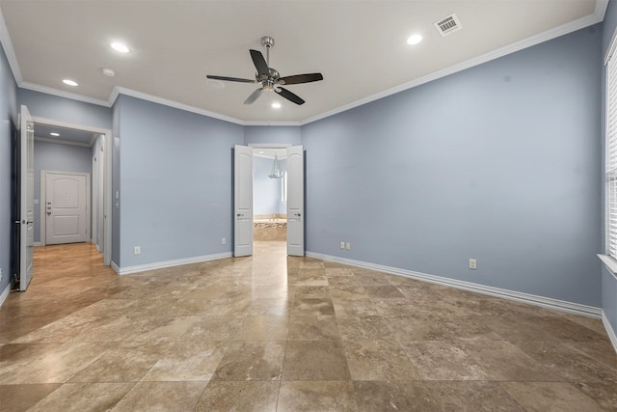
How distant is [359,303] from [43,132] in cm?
821

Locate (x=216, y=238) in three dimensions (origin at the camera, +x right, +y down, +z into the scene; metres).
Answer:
(-1.86, 0.66, 4.97)

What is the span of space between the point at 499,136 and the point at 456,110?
646 millimetres

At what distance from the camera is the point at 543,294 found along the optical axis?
2646 mm

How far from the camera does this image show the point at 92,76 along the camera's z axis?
3.49 meters

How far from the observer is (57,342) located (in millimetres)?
1975

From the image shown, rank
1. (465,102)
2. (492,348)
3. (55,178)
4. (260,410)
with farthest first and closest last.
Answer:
1. (55,178)
2. (465,102)
3. (492,348)
4. (260,410)

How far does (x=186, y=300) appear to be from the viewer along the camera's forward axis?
2836 mm

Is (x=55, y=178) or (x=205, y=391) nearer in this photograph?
(x=205, y=391)

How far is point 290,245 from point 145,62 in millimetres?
3849

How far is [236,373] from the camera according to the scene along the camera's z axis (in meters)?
1.62

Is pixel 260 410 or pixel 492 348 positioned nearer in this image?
pixel 260 410

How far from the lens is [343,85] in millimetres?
3828

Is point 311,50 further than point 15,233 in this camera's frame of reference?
No

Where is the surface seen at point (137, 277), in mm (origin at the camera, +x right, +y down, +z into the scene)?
(-2563, 1069, 3693)

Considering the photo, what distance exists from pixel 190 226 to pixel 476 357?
177 inches

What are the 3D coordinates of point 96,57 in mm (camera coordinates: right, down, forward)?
(-2626, -1843, 3061)

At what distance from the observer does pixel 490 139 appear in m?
2.99

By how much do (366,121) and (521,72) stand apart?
2.06 meters

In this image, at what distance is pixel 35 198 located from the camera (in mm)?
6426

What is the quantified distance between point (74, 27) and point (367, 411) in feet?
13.9

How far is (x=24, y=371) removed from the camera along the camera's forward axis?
5.32ft

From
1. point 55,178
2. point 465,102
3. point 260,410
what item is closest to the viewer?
point 260,410
